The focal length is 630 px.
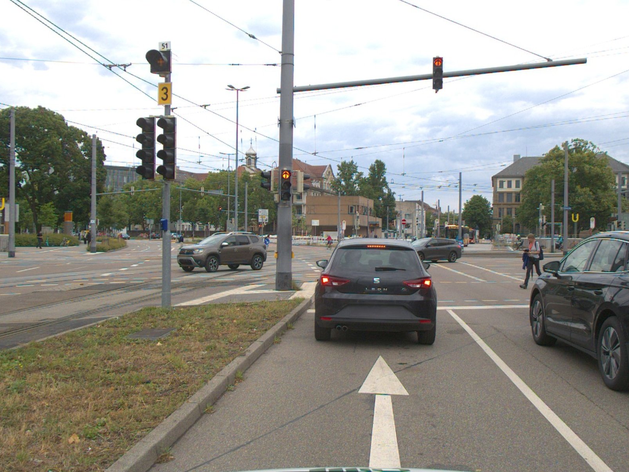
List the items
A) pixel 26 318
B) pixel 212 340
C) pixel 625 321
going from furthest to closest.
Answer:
1. pixel 26 318
2. pixel 212 340
3. pixel 625 321

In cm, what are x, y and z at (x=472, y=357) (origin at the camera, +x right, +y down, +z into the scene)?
(201, 147, 806)

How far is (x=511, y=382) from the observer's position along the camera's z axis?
265 inches

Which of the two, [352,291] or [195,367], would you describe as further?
[352,291]

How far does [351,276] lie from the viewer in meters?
8.65

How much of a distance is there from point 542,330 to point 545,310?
28cm

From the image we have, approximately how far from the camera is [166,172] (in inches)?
455

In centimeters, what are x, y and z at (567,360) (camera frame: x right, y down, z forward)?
(317, 150, 793)

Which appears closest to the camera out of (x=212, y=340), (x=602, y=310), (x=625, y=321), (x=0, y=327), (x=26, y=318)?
(x=625, y=321)

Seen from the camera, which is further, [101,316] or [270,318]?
[101,316]

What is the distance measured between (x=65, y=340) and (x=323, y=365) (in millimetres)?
3713

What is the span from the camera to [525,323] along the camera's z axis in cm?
1146

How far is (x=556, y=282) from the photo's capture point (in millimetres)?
8672

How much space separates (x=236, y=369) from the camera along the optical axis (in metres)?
6.65

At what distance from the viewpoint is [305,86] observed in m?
17.5

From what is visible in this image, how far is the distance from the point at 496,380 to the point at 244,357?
2.77m

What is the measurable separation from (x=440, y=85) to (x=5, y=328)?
11965 mm

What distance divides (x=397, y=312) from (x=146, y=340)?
10.9 ft

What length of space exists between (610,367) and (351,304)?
10.6 ft

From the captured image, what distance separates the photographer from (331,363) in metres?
7.50

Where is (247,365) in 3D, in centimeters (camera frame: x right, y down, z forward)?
(-74, 134, 695)

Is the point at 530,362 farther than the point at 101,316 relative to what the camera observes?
No

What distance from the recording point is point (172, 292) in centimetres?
1726
